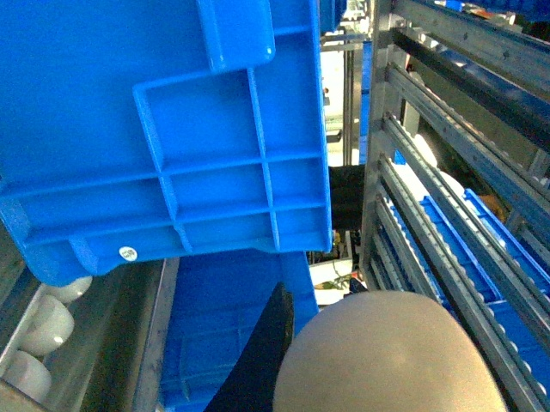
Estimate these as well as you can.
[INFO] the rounded beige tray at x=387, y=355 vs the blue crate at x=173, y=129 nearer camera: the rounded beige tray
[INFO] the spot at x=394, y=396 camera distance: 64 mm
[INFO] farther target (the spot at x=387, y=260, the spot at x=422, y=301): the spot at x=387, y=260
[INFO] which nearer the spot at x=401, y=253 or the spot at x=19, y=307: the spot at x=19, y=307
[INFO] measured depth of the spot at x=228, y=14: 128 mm
[INFO] depth of the spot at x=295, y=235: 196 mm
